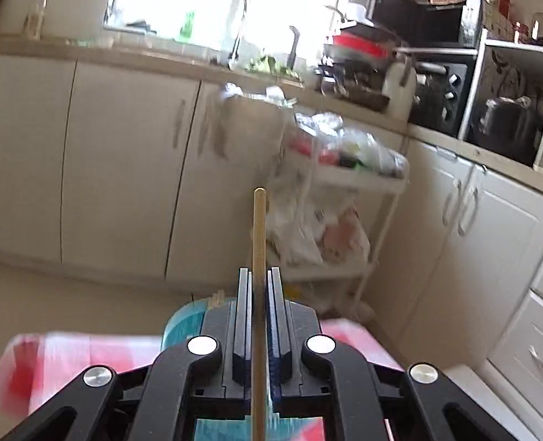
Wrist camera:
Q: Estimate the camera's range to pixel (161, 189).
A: Roughly 99.5 centimeters.
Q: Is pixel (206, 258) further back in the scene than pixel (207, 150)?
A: Yes
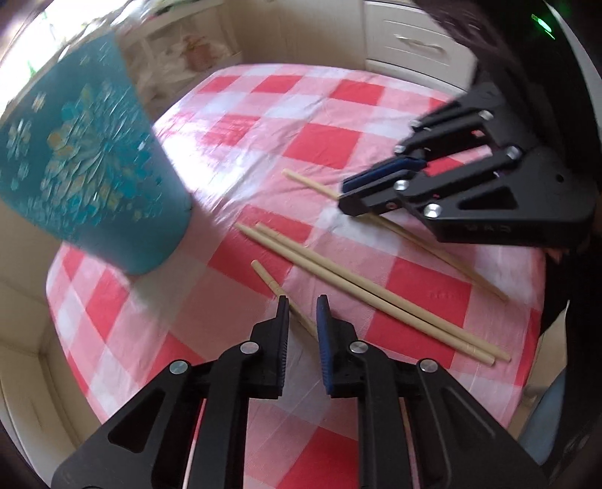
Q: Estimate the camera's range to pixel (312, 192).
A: Roughly 17.2 centimeters.
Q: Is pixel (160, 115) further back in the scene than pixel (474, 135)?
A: Yes
